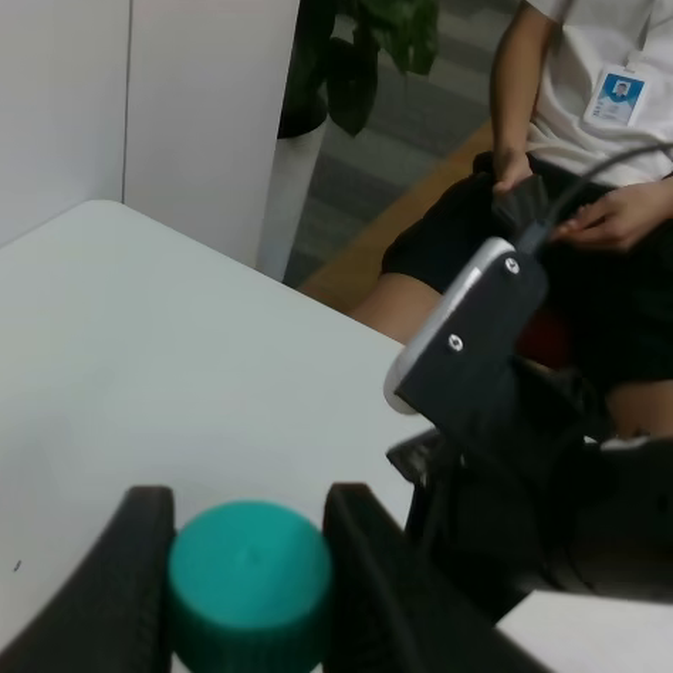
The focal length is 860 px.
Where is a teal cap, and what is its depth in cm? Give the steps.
Location: (249, 565)
Opposite edges: (169, 587), (331, 587)
Apparent size = 331 - 169 = 162 px
Actual size ≈ 1.9 cm
Depth = focal length × actual size / apparent size = 860 × 1.9 / 162 = 10.1 cm
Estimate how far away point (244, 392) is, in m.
0.61
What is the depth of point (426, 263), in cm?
105.6
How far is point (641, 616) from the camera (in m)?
0.51
